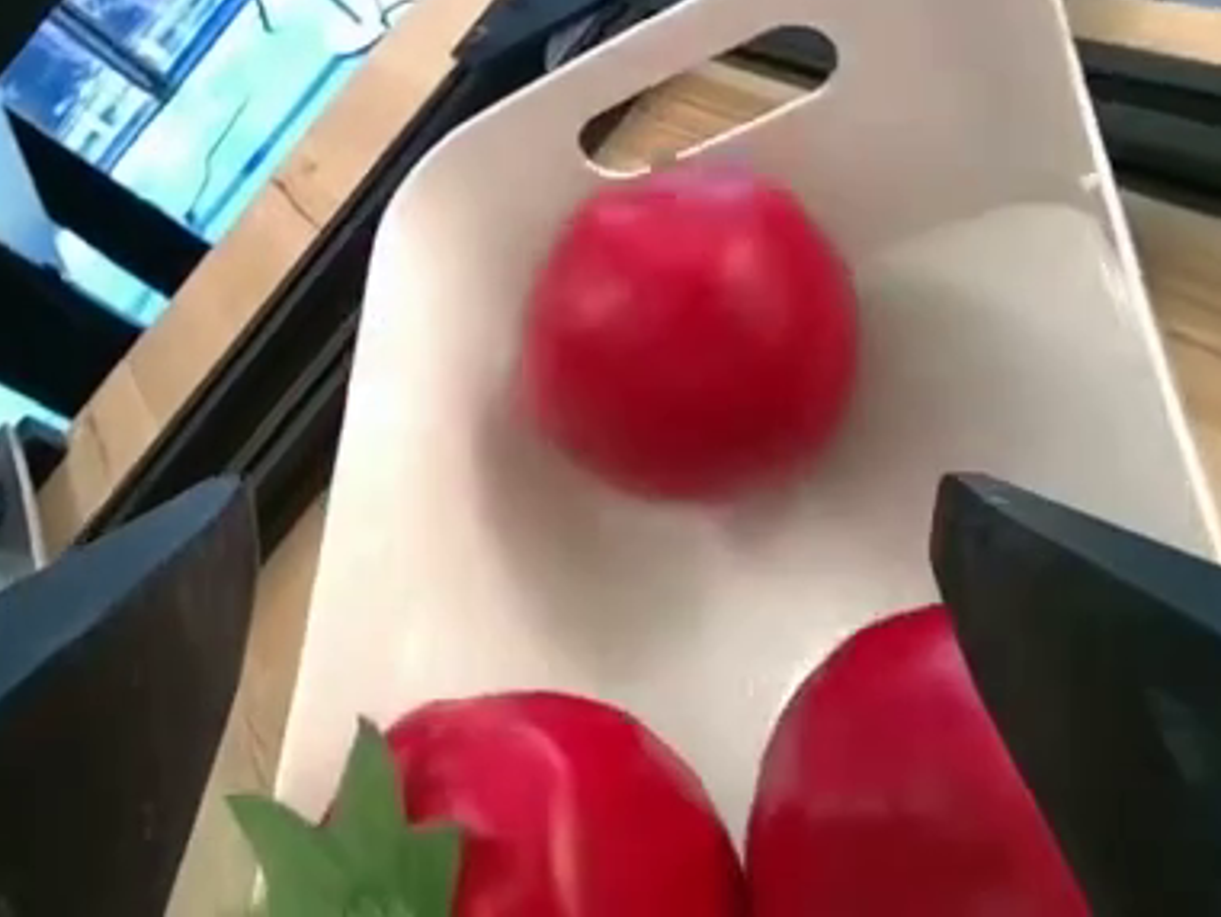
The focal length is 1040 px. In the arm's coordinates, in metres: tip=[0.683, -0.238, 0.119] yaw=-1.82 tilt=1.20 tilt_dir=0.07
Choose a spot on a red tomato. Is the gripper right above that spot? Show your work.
Red tomato: pixel (693, 309)
Going straight down, the gripper lands at: (810, 659)
Error right in the image ≈ -0.009 m
Error up in the image ≈ 0.069 m
Image right, in the arm's axes = (cos(yaw), sin(yaw)) = (cos(-1.82), sin(-1.82)) = (-0.247, -0.969)
Image up, in the arm's axes = (-sin(yaw), cos(yaw)) = (0.969, -0.247)
Move = error right × image right + error up × image up = -0.009 × (-0.247, -0.969) + 0.069 × (0.969, -0.247) = (0.069, -0.008) m
Target = tip + move = (0.683, -0.238) + (0.069, -0.008) = (0.752, -0.246) m
Length of the move = √(0.069² + (-0.008)²) = 0.069 m
Lined up (within 0.02 m)? 0.069 ≥ 0.02, so no
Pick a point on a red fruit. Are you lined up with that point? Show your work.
Red fruit: pixel (898, 832)
Going straight down, the gripper lands at: (810, 659)
Error right in the image ≈ 0.008 m
Error up in the image ≈ -0.024 m
Image right, in the arm's axes = (cos(yaw), sin(yaw)) = (cos(-1.82), sin(-1.82)) = (-0.247, -0.969)
Image up, in the arm's axes = (-sin(yaw), cos(yaw)) = (0.969, -0.247)
Move = error right × image right + error up × image up = 0.008 × (-0.247, -0.969) + (-0.024) × (0.969, -0.247) = (-0.025, -0.002) m
Target = tip + move = (0.683, -0.238) + (-0.025, -0.002) = (0.658, -0.240) m
Length of the move = √((-0.025)² + (-0.002)²) = 0.025 m
Lined up (within 0.02 m)? 0.025 ≥ 0.02, so no
